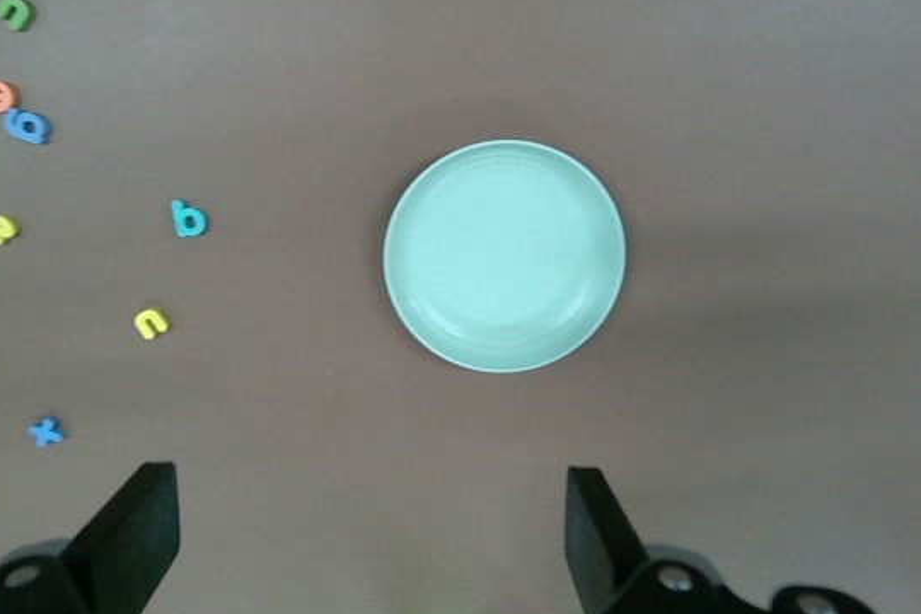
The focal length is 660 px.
Q1. how far do I still have to push forward to be even with the blue plate located at (507, 243)
(A) 0.403m (B) 0.677m
A1. A

Q2. does the gripper's pointing line pass within 0.04m of the blue plate located at (507, 243)
(A) Yes (B) No
A2. B

